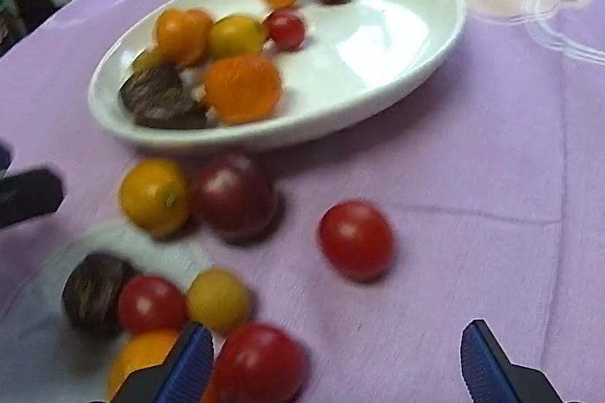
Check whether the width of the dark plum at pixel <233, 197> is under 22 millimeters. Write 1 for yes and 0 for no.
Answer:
0
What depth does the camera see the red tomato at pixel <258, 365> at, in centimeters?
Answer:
13.7 centimeters
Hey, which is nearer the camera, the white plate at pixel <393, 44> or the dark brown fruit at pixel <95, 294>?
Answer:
the dark brown fruit
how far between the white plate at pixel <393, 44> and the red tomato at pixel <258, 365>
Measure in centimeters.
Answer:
22.2 centimeters
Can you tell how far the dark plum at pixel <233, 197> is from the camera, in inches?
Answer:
7.1 inches
